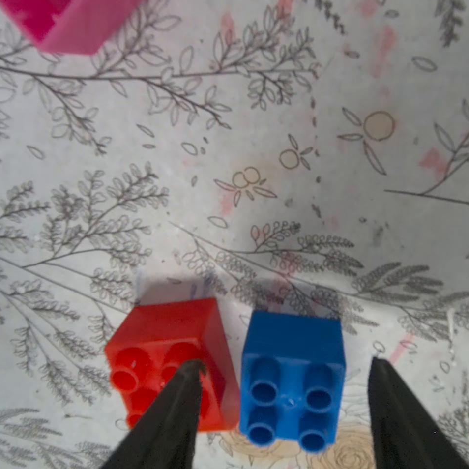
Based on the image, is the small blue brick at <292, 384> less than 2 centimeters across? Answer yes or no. No
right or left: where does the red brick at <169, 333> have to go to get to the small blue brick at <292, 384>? Right
